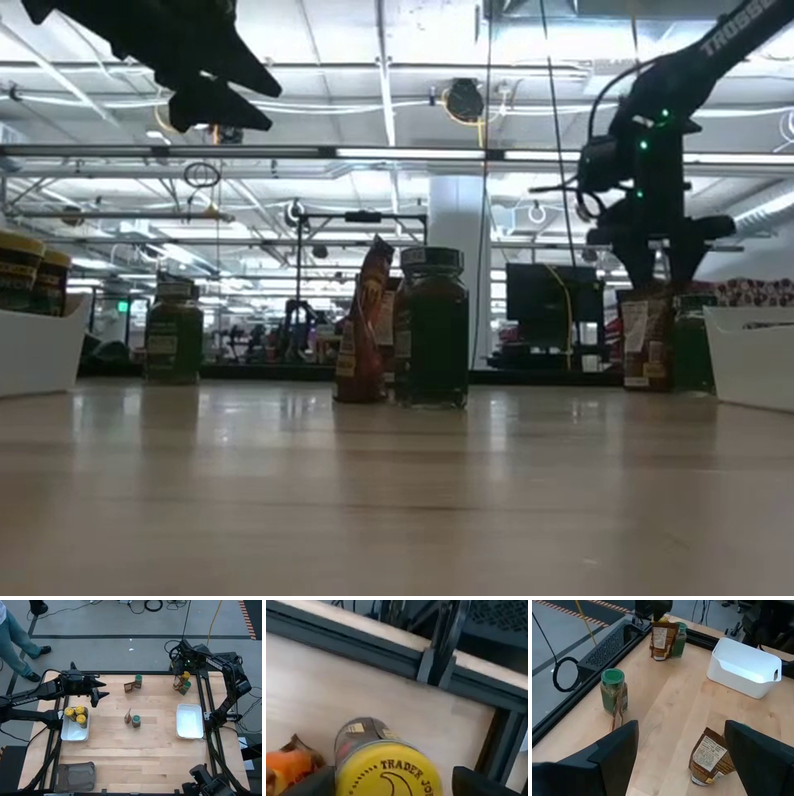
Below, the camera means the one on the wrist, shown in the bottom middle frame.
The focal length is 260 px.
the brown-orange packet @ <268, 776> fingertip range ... 0.055 m
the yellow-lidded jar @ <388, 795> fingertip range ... 0.011 m
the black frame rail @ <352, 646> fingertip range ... 0.113 m
